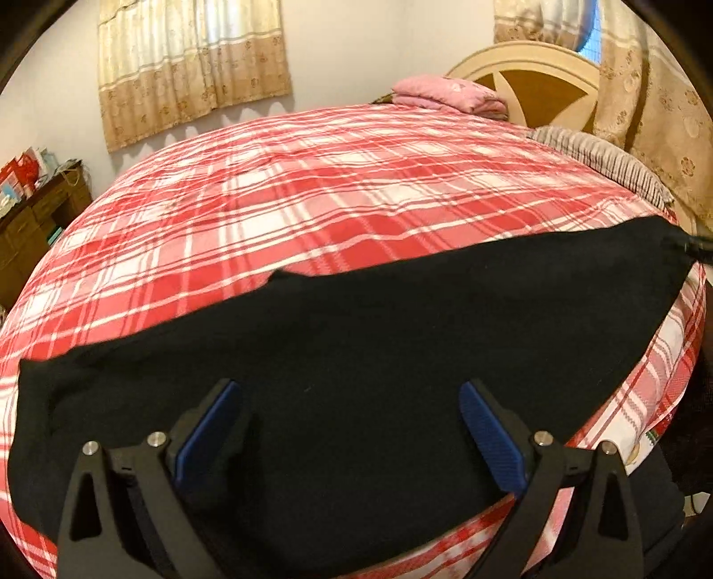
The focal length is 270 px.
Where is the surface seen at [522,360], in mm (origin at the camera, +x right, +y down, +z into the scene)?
(95, 30, 124)

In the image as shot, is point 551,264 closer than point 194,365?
No

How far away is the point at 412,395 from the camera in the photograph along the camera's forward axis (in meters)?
0.118

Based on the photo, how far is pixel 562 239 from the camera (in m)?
0.205

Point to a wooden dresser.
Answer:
[31, 214]

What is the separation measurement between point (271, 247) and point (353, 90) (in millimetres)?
2212

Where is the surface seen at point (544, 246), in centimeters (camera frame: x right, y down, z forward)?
(17.8, -5.2, 19.6)

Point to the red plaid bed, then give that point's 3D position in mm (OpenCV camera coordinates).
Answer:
(312,192), at (-40, -128, 290)

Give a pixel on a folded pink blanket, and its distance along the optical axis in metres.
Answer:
[446,94], 0.920 metres

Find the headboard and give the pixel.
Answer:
(535, 85)

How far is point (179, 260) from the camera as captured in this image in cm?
21.7

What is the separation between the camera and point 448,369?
12.6 centimetres

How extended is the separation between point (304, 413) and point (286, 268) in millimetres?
115

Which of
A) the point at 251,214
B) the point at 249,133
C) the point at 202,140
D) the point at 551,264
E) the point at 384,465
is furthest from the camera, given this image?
the point at 202,140

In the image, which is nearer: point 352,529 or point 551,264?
point 352,529

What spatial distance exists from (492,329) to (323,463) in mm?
114

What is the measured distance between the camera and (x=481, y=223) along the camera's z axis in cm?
23.5

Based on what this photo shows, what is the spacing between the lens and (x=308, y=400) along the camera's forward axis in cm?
11.8

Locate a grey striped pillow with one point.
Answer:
[597,156]

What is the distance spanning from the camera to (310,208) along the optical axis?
0.262 meters

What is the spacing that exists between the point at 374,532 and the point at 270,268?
180mm

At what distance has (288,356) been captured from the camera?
13.4cm
